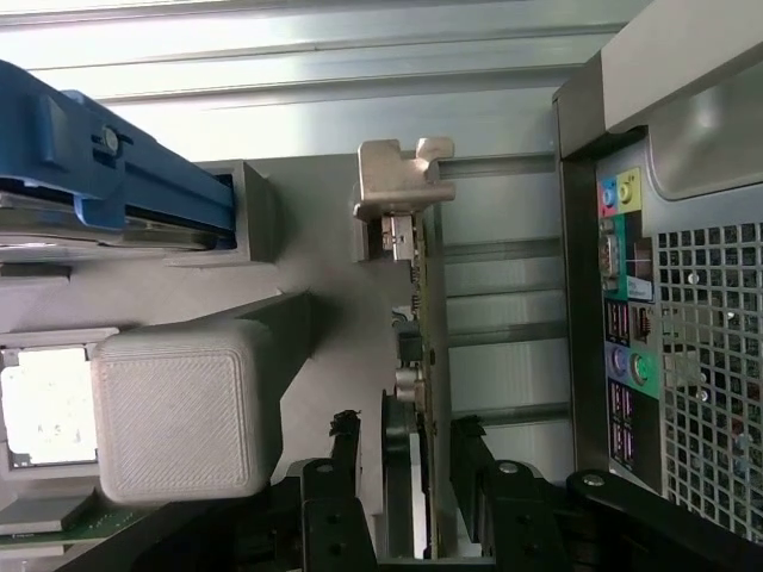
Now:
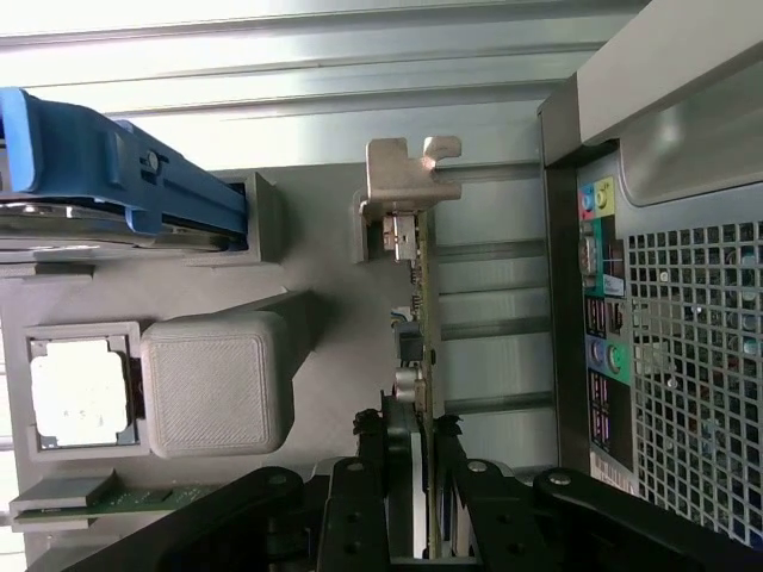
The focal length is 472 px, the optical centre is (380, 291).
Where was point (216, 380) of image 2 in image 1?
[182, 407]
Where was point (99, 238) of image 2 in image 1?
[54, 235]
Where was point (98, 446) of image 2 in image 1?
[75, 464]
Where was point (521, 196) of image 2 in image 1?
[534, 190]
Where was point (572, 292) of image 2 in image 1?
[591, 295]
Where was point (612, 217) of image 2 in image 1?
[638, 213]
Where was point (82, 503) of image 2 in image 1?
[57, 527]
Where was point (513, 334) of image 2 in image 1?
[525, 340]
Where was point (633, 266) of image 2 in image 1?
[664, 267]
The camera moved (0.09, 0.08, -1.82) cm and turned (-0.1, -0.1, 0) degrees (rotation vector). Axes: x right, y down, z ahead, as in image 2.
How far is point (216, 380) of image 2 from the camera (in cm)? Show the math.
In image 1: (182, 407)
Lens distortion: small
With the camera's turn undone = (182, 407) rotated by (0.1, 0.1, 0) degrees = (183, 406)
Disparity in x = 183 − 216 = -33 px
Pixels from centre = 183 − 380 = -197 px
Depth = (focal length × move right − pixels from centre × move ahead) ÷ disparity = (472 × 0.09 − (-197) × (-1.82)) ÷ (-33) = (42.48 − 358.54) ÷ (-33) = -316.06 ÷ (-33) = 9.6 cm
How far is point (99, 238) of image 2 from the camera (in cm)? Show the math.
In image 1: (54, 235)
Lens distortion: small
With the camera's turn undone = (54, 235) rotated by (0.1, 0.1, 0) degrees = (55, 234)
Disparity in x = 55 − 99 = -44 px
Pixels from centre = 55 − 380 = -325 px
Depth = (focal length × move right − pixels from centre × move ahead) ÷ disparity = (472 × 0.09 − (-325) × (-1.82)) ÷ (-44) = (42.48 − 591.5) ÷ (-44) = -549.02 ÷ (-44) = 12.5 cm
